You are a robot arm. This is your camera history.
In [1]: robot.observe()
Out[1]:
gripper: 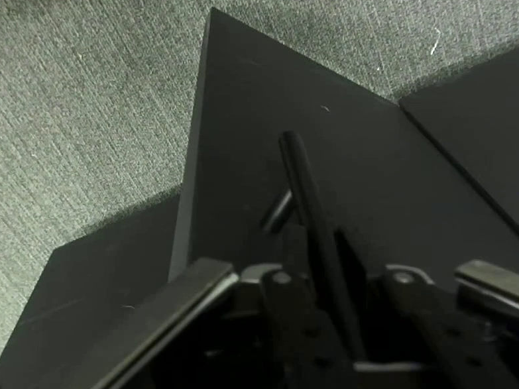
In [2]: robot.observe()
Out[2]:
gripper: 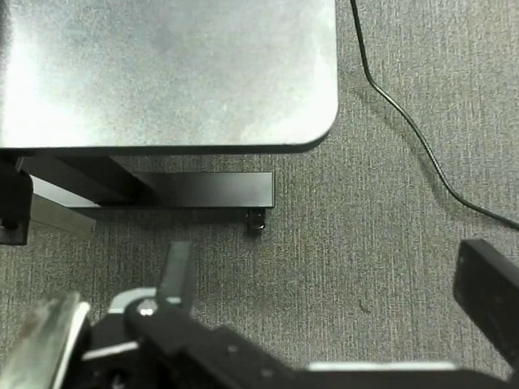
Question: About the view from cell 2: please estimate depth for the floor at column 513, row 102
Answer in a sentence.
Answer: From where the picture was taken, the floor at column 513, row 102 is about 108.3 cm away.

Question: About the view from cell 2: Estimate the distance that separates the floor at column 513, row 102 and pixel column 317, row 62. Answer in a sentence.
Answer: A straight line from the floor at column 513, row 102 to pixel column 317, row 62 would be 101.4 cm long.

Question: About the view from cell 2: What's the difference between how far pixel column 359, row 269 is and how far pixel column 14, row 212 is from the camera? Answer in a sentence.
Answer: The range offset of pixel column 359, row 269 beyond pixel column 14, row 212 is 75.2 cm.

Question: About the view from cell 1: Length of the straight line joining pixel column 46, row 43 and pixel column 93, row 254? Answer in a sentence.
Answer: The estimated distance from pixel column 93, row 254 to pixel column 46, row 43 is 35.8 cm.

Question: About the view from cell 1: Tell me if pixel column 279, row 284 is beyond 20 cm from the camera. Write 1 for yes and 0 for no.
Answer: 0

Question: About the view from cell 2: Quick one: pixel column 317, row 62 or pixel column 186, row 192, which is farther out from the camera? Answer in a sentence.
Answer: Of the pair pixel column 186, row 192 and pixel column 317, row 62, the one farther out is pixel column 186, row 192.

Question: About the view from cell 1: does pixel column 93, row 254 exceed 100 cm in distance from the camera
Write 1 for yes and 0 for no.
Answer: 0

